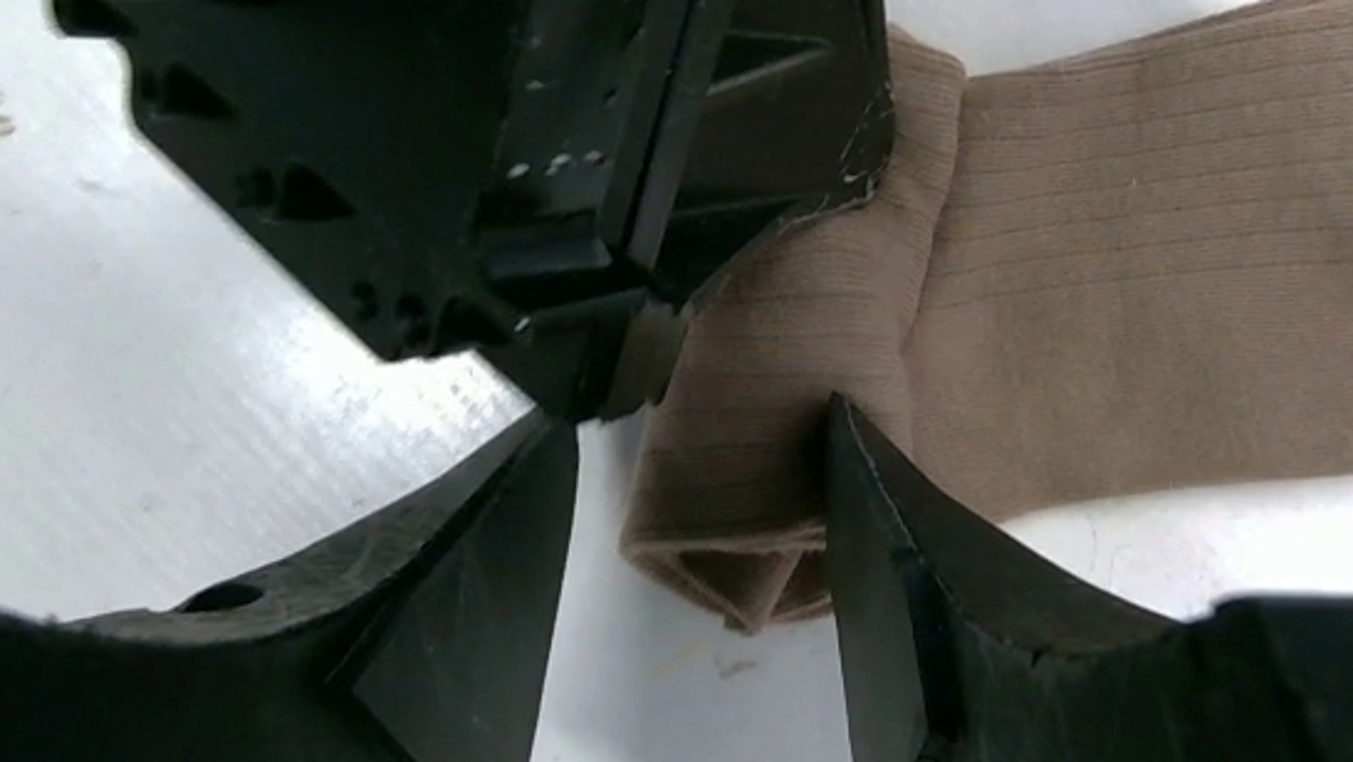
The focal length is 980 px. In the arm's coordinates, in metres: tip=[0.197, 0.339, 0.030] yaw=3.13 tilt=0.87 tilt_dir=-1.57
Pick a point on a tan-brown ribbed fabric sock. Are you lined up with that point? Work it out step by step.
Tan-brown ribbed fabric sock: at (1195, 253)
Spot straight below the gripper: (695, 417)
Error right in the image ≈ 0.086 m
Error up in the image ≈ 0.026 m
Image right, in the arm's axes = (cos(yaw), sin(yaw)) = (cos(3.13), sin(3.13)) = (-1.000, 0.012)
Image up, in the arm's axes = (-sin(yaw), cos(yaw)) = (-0.012, -1.000)
Move = error right × image right + error up × image up = 0.086 × (-1.000, 0.012) + 0.026 × (-0.012, -1.000) = (-0.086, -0.025) m
Goal = tip + move = (0.197, 0.339) + (-0.086, -0.025) = (0.111, 0.314) m
Length of the move = √((-0.086)² + (-0.025)²) = 0.090 m
Lined up (within 0.02 m)? 0.090 ≥ 0.02, so no
